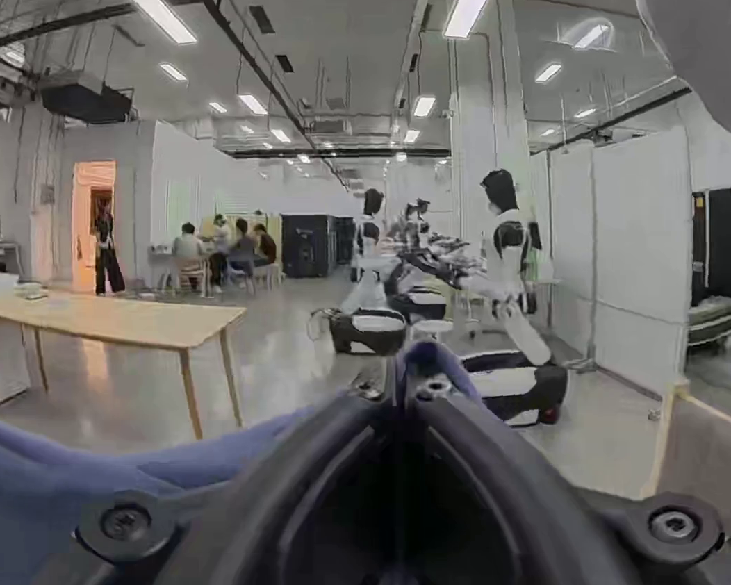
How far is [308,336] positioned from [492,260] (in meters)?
2.673

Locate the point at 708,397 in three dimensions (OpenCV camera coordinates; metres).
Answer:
(2.222, 0.874, 1.949)

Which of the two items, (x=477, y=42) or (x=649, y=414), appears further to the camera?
(x=477, y=42)

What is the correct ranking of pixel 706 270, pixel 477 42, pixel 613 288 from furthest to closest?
pixel 477 42 → pixel 706 270 → pixel 613 288

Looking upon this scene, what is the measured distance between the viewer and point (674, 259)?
1.893 m

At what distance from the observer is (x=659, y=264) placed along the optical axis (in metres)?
2.035

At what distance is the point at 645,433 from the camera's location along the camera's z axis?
183.7 centimetres

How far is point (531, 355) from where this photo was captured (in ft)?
7.391

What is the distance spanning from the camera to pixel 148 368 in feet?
10.557

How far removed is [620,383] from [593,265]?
37.86 inches

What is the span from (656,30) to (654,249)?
186.4 cm

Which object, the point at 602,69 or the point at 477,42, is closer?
the point at 477,42

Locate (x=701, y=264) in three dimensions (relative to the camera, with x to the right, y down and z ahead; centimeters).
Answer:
(344.0, -7.5, 309.7)

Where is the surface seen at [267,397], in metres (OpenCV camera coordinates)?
(-0.719, 0.792, 2.855)

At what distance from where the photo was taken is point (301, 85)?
8328mm

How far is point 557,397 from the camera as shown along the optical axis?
2131mm

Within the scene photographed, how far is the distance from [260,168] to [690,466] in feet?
27.933

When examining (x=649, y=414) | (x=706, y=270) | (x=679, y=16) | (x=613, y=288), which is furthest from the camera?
(x=706, y=270)

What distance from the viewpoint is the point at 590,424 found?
6.844 ft

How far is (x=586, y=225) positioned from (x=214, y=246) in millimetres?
5460

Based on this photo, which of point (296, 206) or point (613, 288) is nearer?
point (613, 288)

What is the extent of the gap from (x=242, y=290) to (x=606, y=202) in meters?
5.960

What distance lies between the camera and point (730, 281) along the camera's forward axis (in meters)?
2.689
